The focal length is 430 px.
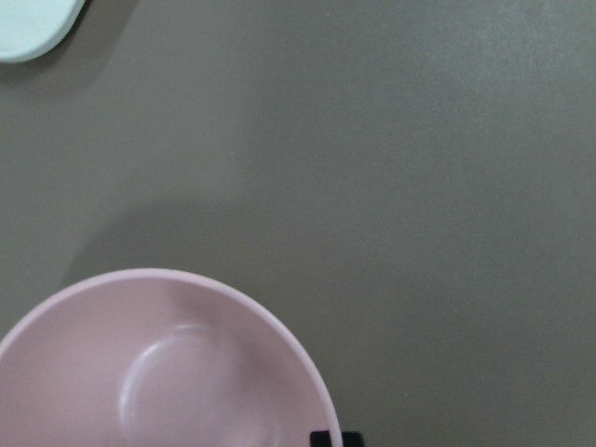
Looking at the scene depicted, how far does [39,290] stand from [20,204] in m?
0.045

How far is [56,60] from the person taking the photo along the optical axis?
0.724 feet

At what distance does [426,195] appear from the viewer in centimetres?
20.7

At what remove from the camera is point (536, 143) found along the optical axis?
204 millimetres

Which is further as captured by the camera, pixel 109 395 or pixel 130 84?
pixel 130 84

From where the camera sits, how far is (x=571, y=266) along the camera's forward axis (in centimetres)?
20.1

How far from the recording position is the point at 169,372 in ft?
0.658

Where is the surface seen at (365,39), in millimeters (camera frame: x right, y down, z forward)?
(33, -90, 212)

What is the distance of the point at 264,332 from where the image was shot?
182 millimetres

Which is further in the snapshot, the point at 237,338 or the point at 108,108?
the point at 108,108

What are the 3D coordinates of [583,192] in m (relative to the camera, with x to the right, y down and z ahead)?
(0.134, -0.014, 0.202)

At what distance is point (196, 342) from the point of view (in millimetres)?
200

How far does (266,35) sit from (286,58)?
1.5 cm

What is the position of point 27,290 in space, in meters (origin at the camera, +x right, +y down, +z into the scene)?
(-0.137, 0.034, 0.217)

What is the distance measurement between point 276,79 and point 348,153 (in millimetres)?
52

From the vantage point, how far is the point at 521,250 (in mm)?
203

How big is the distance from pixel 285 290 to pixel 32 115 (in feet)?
0.516

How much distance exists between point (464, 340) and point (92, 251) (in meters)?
0.186

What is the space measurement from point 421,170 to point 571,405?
0.423 feet

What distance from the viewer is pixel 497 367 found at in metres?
0.201

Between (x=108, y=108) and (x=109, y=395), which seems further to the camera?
(x=108, y=108)
